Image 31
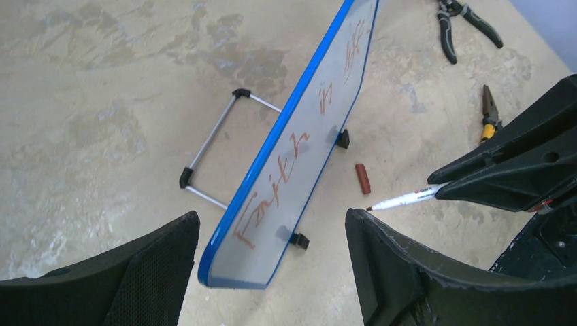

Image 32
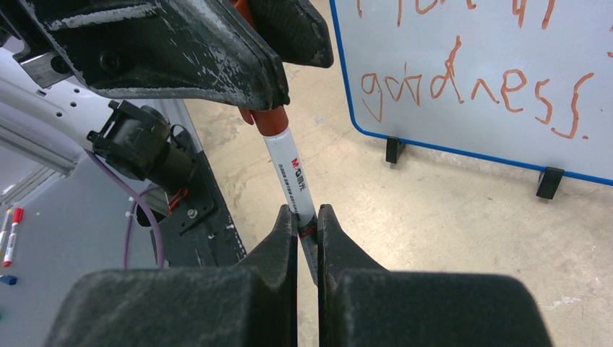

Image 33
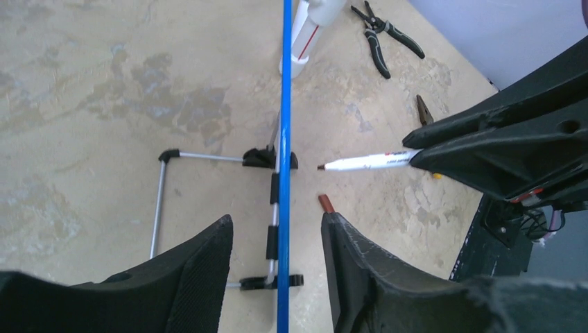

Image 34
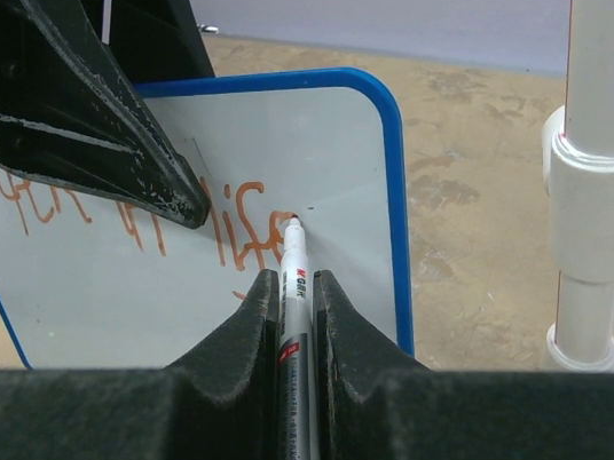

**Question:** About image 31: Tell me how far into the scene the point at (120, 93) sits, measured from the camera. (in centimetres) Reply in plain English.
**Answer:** The camera is 36.8 cm from the point at (120, 93).

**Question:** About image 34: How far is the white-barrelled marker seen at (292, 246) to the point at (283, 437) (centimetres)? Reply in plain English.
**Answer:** Approximately 9.0 cm.

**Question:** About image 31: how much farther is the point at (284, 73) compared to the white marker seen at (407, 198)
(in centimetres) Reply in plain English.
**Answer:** 17.1 cm.

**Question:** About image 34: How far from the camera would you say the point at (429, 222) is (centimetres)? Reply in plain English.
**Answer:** Looks like 40.8 cm.

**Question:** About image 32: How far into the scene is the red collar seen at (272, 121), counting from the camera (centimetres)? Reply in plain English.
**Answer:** The camera is 10.0 cm from the red collar seen at (272, 121).

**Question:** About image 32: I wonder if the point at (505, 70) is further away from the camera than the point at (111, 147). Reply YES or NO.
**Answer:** NO

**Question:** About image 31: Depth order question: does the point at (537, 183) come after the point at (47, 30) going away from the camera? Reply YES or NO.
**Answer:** NO

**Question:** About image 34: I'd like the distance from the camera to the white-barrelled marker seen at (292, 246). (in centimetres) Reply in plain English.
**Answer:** The camera is 17.8 cm from the white-barrelled marker seen at (292, 246).

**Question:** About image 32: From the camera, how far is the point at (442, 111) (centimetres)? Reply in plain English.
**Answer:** About 30.5 cm.

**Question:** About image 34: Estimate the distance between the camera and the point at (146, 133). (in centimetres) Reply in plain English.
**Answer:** Close to 16.9 cm.

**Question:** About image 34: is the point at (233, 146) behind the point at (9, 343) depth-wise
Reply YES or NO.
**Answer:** NO

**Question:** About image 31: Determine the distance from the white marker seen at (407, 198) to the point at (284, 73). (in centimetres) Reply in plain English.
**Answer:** That's roughly 26.3 cm.

